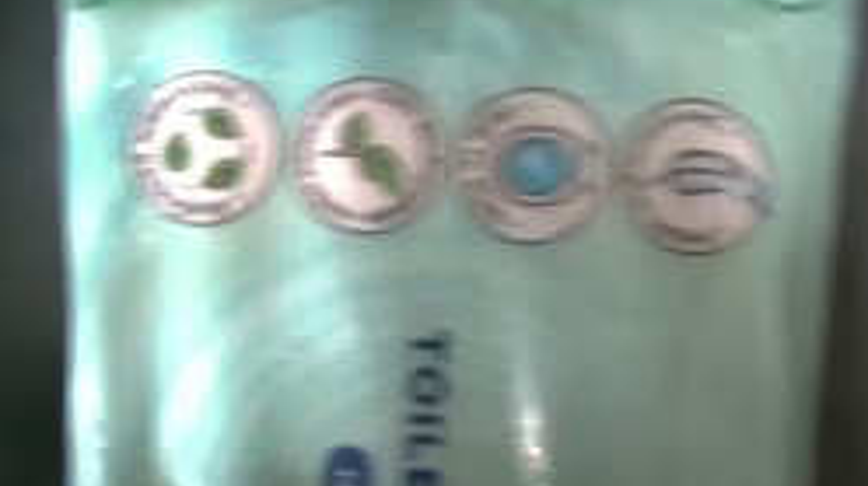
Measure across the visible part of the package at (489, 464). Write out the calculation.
Actual size ≈ 7.2 cm
Edge pixels: (72, 453), (811, 473)
Size in pixels = √((811 − 72)² + (473 − 453)²) = 739 px
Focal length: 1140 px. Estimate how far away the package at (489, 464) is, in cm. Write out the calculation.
Depth = focal length × actual size / size in pixels = 1140 × 7.2 / 739 = 11.1 cm
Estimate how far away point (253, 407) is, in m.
0.107
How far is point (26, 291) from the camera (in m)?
0.119
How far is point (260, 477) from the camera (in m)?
0.107
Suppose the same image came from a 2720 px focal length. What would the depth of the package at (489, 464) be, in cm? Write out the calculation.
Depth = focal length × actual size / size in pixels = 2720 × 7.2 / 739 = 26.5 cm
